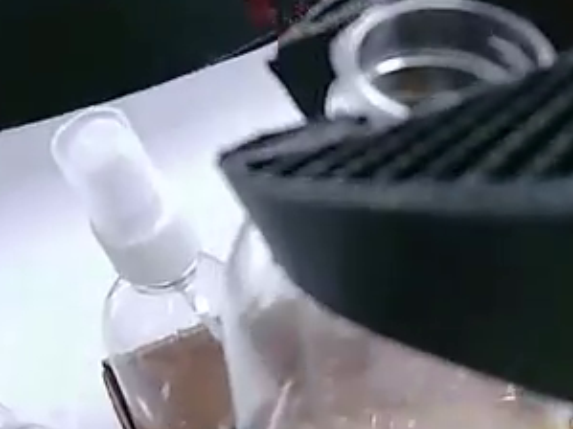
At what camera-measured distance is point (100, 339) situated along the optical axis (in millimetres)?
294

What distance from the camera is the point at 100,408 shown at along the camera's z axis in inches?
10.84

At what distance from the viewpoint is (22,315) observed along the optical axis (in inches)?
11.89

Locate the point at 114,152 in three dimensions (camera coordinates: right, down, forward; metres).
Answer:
(-0.039, -0.014, 0.196)

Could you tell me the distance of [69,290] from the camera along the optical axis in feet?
1.013

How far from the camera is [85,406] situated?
276 millimetres

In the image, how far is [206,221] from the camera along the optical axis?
334 mm

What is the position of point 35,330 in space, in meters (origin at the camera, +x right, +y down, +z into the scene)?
(-0.086, 0.040, 0.297)

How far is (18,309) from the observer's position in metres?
0.303

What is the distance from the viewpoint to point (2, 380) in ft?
0.931

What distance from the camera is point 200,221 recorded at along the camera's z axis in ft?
1.095
